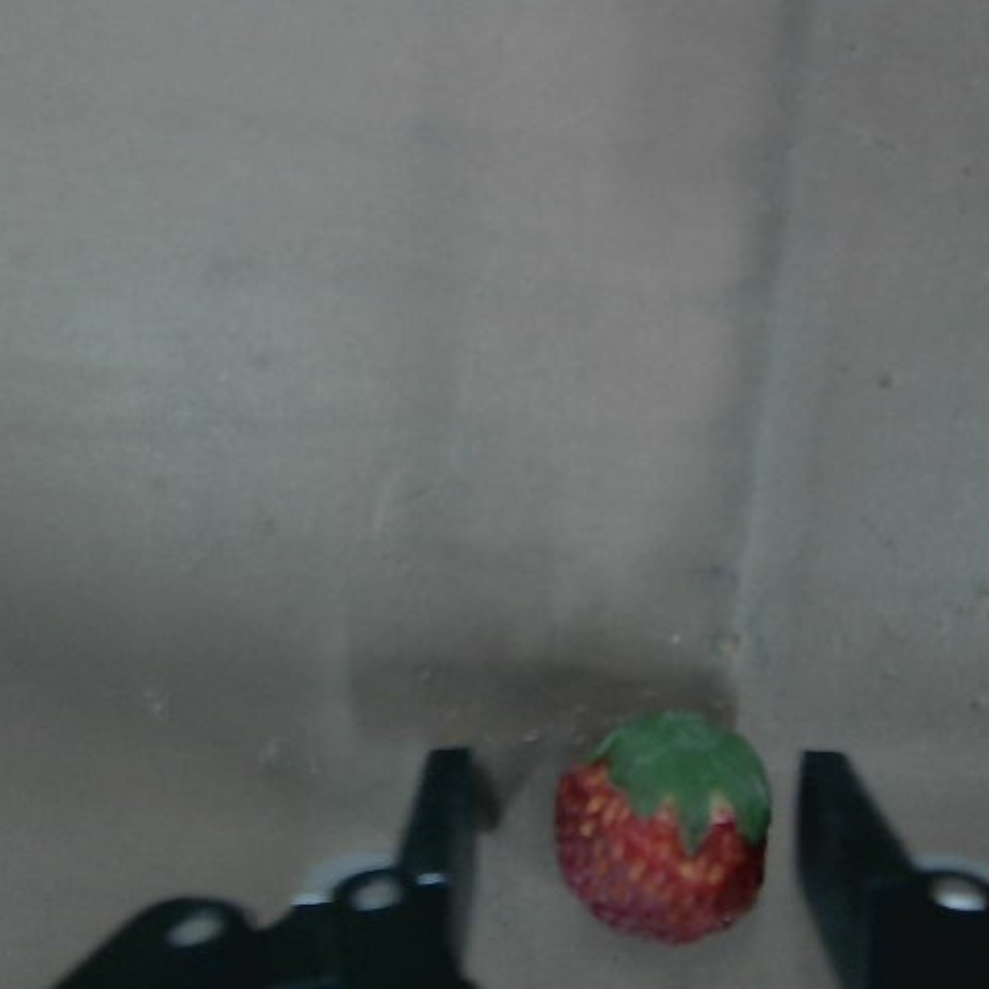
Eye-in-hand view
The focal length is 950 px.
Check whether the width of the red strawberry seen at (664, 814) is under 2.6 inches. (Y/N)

Y.

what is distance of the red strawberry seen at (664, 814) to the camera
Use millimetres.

120 millimetres.

